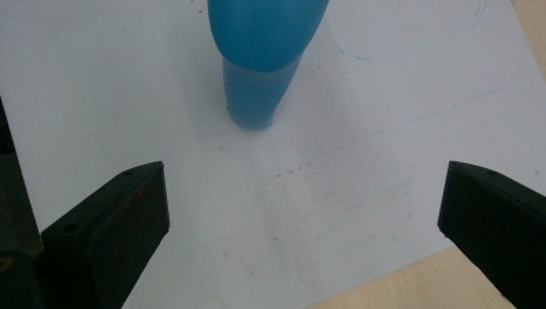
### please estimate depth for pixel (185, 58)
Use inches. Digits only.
10.9

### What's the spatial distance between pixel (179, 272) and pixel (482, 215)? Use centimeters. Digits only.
23.9

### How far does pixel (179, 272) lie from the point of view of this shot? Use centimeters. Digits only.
25.5

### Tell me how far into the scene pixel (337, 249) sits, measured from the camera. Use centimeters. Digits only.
26.9

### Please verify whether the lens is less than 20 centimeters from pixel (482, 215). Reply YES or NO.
YES

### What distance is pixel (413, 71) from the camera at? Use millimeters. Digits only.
296

